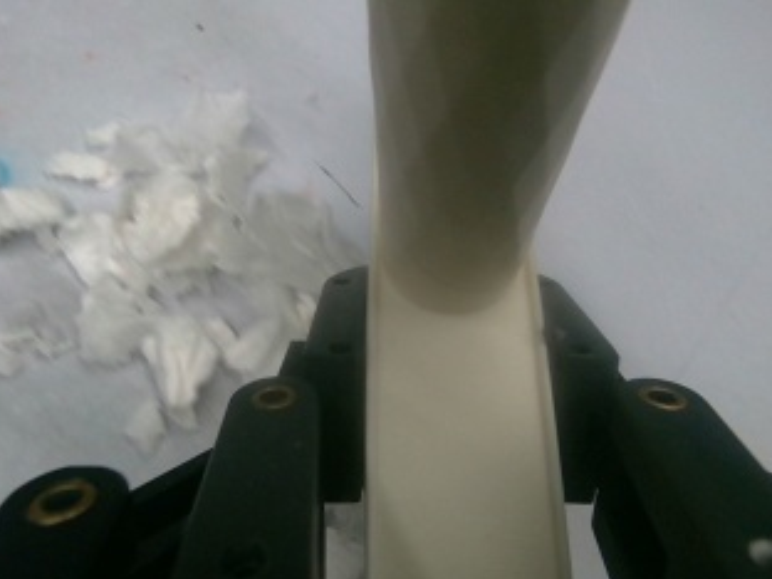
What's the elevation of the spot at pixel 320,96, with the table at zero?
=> Its height is 0.000m.
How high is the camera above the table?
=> The camera is at 0.157m.
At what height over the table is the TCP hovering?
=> The drop is 0.057m.
